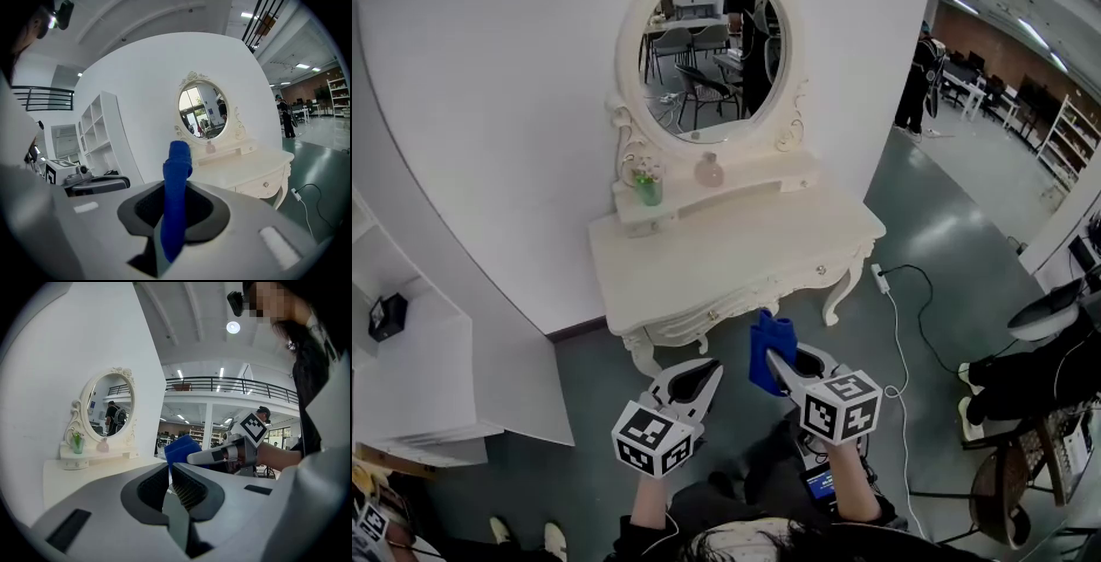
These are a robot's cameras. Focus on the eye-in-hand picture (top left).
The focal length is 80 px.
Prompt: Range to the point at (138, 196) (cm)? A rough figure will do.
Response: Approximately 6 cm.

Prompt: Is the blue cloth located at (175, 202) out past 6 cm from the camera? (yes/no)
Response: Yes.

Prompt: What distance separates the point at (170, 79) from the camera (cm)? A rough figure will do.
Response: Approximately 73 cm.

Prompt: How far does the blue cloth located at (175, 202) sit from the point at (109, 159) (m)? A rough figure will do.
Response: Approximately 1.57 m.

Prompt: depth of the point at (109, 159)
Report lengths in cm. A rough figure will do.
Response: Approximately 116 cm.

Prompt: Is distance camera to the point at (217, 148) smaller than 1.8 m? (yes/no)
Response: Yes.

